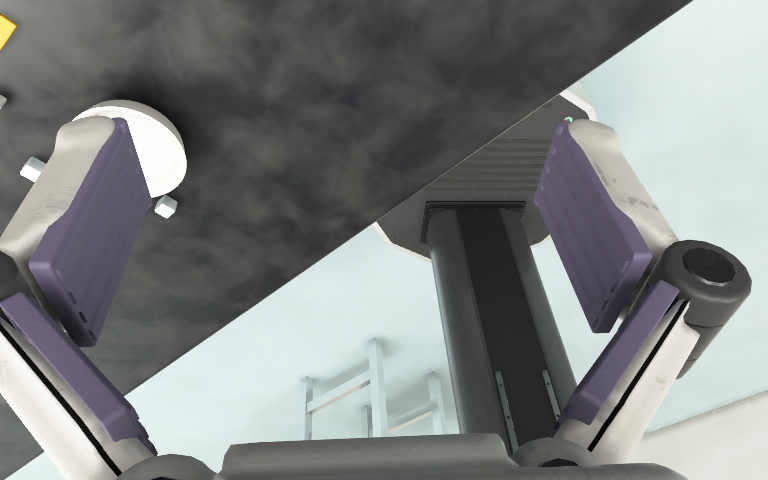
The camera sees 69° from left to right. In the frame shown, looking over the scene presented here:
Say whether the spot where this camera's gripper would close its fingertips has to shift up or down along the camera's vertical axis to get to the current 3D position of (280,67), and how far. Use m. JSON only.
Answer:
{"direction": "up", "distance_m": 0.112}

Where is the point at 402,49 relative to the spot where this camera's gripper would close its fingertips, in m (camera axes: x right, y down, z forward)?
(0.022, -0.124, 0.287)

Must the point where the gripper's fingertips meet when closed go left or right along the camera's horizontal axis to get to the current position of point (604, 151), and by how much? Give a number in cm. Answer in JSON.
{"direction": "right", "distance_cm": 5.6}

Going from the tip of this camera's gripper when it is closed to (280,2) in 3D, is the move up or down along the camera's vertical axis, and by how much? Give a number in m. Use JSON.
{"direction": "up", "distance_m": 0.147}

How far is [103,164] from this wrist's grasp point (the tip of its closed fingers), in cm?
5.3

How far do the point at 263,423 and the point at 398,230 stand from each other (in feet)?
5.217

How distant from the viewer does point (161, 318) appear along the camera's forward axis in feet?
2.088

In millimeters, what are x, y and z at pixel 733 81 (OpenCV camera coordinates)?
(884, -401, 1413)

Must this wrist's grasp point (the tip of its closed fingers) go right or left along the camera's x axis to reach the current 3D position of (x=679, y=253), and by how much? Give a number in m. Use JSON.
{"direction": "right", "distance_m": 0.061}

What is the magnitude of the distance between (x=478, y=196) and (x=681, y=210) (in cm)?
83.0

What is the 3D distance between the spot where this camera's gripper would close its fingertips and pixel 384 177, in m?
0.376

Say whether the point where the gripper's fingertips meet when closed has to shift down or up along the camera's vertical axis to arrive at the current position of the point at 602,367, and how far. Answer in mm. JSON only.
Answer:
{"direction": "down", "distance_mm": 38}

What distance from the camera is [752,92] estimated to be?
56.69 inches

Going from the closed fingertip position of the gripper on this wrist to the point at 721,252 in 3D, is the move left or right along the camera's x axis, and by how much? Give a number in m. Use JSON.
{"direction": "right", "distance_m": 0.069}

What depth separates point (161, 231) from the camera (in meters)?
0.540

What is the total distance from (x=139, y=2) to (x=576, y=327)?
6.749 feet

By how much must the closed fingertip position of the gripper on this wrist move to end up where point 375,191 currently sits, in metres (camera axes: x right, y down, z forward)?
(0.001, -0.026, 0.386)

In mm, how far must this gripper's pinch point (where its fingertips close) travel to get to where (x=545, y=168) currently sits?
48

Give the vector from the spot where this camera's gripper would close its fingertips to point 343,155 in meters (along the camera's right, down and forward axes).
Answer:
(-0.027, -0.054, 0.354)

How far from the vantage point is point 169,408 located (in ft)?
7.898
